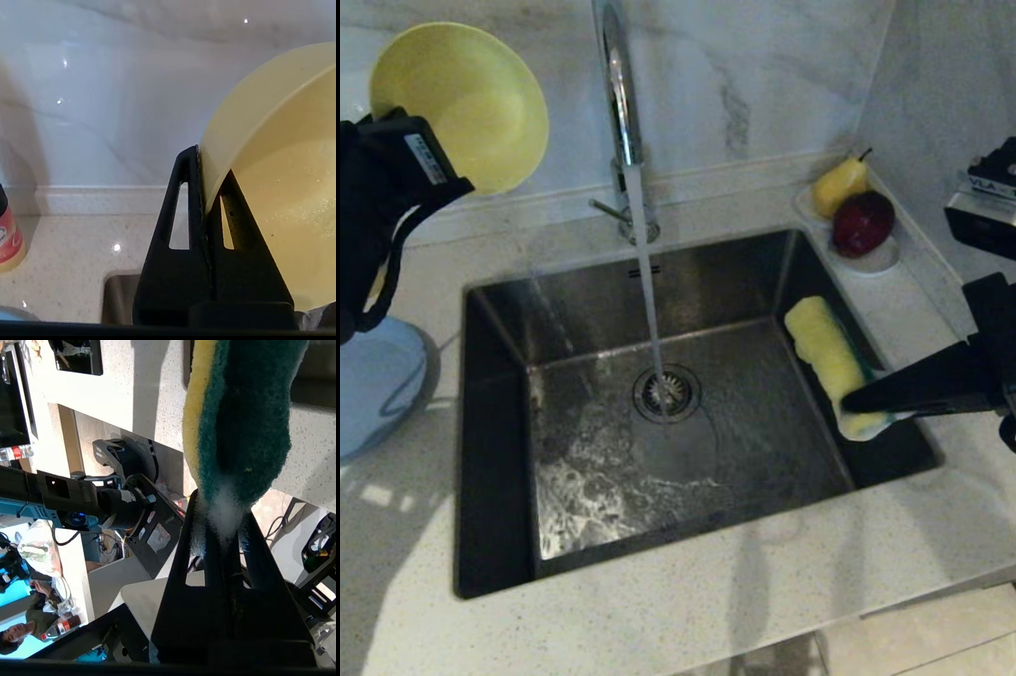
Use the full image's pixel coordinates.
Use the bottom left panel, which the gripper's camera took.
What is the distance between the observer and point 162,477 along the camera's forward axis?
2208 millimetres

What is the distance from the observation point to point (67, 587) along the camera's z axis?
1.737 meters

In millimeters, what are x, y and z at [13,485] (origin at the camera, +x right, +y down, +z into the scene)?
(-228, -33, 463)

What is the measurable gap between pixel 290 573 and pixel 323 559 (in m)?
0.164

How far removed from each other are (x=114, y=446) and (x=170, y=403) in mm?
1984

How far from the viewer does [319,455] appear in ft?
0.991

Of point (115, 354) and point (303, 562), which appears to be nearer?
point (115, 354)

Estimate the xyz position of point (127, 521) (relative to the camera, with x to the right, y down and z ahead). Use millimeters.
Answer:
(-82, 28, 642)

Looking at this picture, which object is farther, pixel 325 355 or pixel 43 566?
pixel 43 566

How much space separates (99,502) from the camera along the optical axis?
1.939 feet

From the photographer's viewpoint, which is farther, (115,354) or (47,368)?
(47,368)

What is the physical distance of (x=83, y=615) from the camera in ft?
5.553

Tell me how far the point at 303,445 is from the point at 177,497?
178.1 cm

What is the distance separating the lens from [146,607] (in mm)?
334

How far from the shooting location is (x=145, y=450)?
2.282 m

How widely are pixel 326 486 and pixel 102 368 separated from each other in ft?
1.792

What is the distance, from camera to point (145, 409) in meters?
0.557
